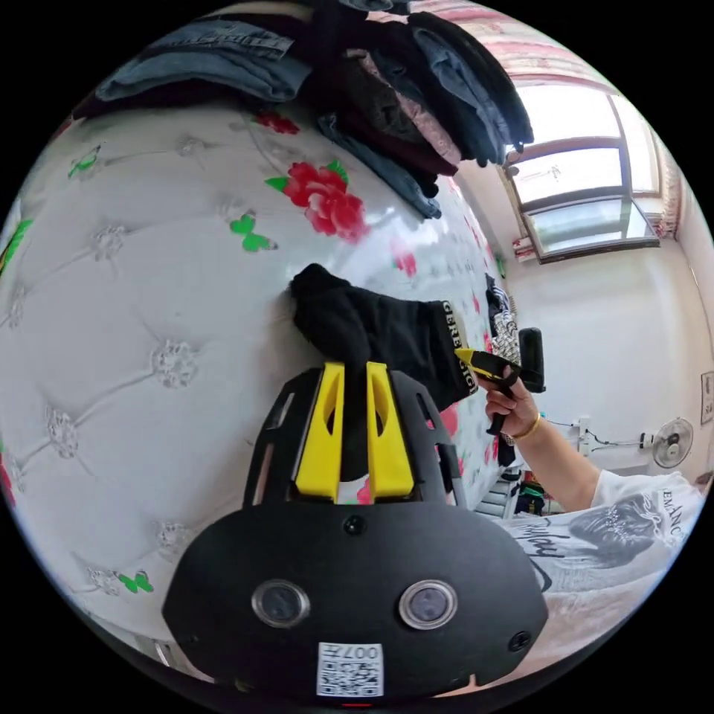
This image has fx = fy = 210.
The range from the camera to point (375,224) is thirty centimetres.
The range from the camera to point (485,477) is sixty-two centimetres.
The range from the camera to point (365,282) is twenty-six centimetres.
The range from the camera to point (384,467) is seven centimetres.
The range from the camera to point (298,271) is nineteen centimetres.
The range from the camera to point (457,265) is fifty-eight centimetres.
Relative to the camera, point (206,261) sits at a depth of thirteen centimetres.
